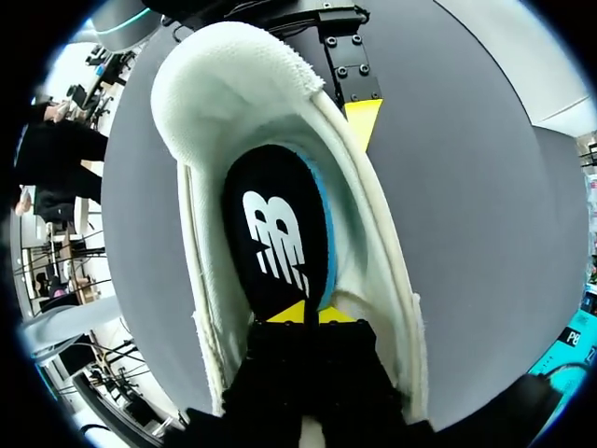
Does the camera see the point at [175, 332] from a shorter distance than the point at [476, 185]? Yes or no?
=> No
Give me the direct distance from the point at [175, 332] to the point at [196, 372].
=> Around 2.5 in.
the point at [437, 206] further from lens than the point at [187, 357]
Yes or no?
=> No
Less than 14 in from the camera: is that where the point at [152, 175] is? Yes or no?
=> Yes
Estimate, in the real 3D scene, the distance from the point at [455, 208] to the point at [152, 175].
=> Just about 12.2 in.
